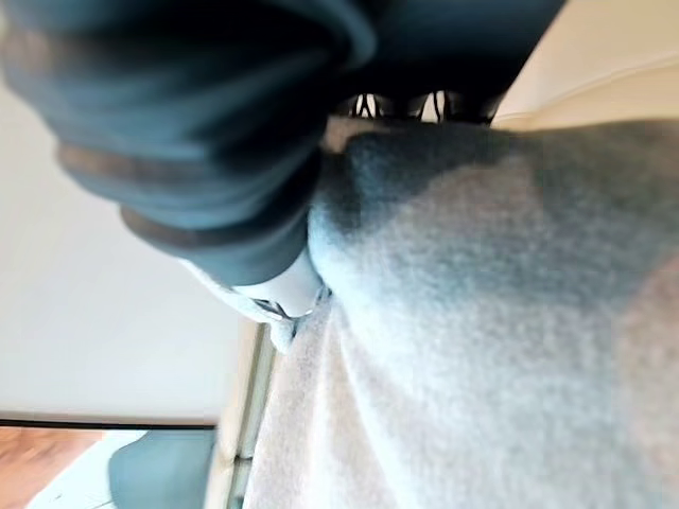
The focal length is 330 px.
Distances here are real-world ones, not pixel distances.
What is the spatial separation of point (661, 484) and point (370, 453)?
2.27 inches

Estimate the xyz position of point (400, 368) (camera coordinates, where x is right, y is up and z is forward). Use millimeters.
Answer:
(19, -25, 84)

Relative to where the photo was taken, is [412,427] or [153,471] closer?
[412,427]

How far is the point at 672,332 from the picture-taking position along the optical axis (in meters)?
0.07

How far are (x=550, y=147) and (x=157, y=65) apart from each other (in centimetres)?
9.4

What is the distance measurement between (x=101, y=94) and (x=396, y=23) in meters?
0.05

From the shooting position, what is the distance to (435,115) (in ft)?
0.32

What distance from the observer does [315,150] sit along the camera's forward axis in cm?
7.5

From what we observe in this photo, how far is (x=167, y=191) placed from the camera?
0.07 metres

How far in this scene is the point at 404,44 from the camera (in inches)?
2.47

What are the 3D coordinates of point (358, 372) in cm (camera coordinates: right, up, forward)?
(0.9, -2.8, 9.0)

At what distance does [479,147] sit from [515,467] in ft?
0.25

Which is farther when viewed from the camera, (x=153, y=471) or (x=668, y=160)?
(x=153, y=471)

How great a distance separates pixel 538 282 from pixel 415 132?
0.05 m

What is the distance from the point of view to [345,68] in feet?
0.21

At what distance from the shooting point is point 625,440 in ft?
0.22

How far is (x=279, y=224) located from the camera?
7.4 cm

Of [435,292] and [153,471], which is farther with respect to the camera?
[153,471]

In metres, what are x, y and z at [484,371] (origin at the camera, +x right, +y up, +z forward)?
(0.037, -0.024, 0.078)

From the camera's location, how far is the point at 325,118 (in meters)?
0.07

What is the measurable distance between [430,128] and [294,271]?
0.175 ft
